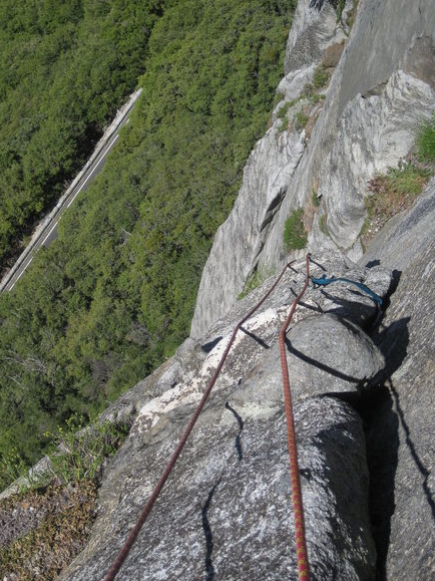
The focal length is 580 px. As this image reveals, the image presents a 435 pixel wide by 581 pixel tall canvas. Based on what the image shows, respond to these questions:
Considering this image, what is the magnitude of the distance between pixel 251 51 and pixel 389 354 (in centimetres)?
3677

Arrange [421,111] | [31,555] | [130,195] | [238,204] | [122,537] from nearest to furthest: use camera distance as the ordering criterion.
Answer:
[122,537]
[31,555]
[421,111]
[238,204]
[130,195]

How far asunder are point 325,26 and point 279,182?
24.4 feet

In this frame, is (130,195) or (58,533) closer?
(58,533)

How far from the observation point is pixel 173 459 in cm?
428

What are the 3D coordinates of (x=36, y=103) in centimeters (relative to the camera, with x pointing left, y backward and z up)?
(1782, -5680, 1836)

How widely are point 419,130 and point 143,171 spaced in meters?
32.8

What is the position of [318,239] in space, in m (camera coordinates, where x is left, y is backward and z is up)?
(-2.24, -12.84, 1.14)

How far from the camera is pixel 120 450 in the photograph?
6.87m

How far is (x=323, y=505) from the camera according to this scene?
12.7ft

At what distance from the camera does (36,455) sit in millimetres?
31162

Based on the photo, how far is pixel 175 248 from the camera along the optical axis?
3468 centimetres

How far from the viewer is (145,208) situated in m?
38.6

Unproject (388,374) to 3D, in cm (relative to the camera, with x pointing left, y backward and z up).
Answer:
(-167, -563, -82)

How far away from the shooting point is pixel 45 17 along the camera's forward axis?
64.8m

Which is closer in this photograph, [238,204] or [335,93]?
[335,93]

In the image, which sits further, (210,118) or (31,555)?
(210,118)

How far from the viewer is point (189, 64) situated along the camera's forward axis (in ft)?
146

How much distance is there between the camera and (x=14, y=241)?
48.5 metres

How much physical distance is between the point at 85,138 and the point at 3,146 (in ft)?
27.1

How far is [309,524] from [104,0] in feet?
213

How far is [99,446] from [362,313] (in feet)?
12.0

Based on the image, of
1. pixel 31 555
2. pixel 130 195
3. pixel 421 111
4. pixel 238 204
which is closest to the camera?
pixel 31 555
